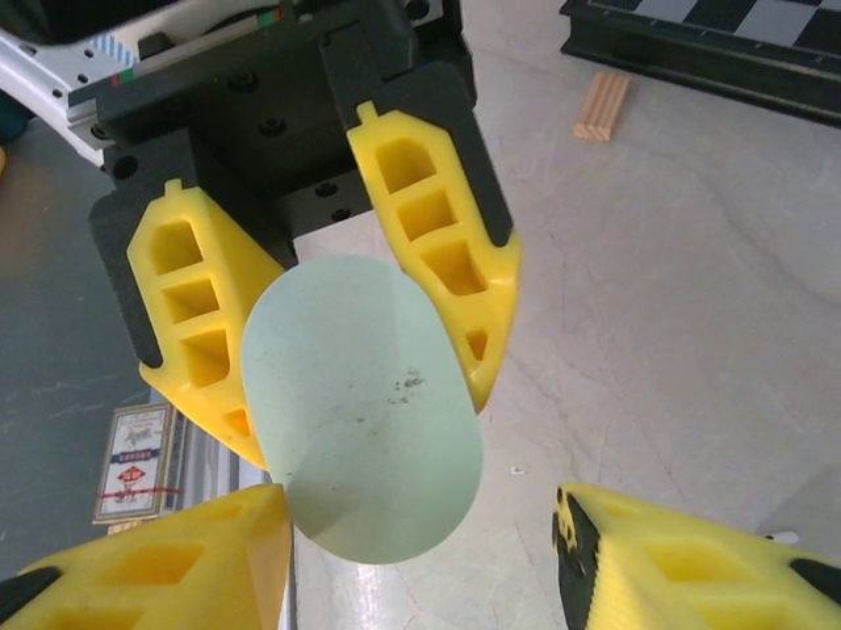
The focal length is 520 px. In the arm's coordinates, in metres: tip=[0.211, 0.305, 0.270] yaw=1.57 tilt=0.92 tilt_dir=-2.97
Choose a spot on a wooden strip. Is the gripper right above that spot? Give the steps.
Wooden strip: pixel (599, 114)
Where the gripper would land: (422, 511)
Error right in the picture ≈ 0.097 m
Error up in the picture ≈ 0.320 m
Picture right, in the arm's axes = (cos(yaw), sin(yaw)) = (cos(1.57), sin(1.57)) = (0.001, 1.000)
Picture up, in the arm's axes = (-sin(yaw), cos(yaw)) = (-1.000, 0.001)
Move = error right × picture right + error up × picture up = 0.097 × (0.001, 1.000) + 0.320 × (-1.000, 0.001) = (-0.320, 0.097) m
New position = tip + move = (0.211, 0.305) + (-0.320, 0.097) = (-0.109, 0.402) m
Distance to move = √((-0.320)² + 0.097²) = 0.334 m
Lined up (within 0.02 m)? 0.334 ≥ 0.02, so no
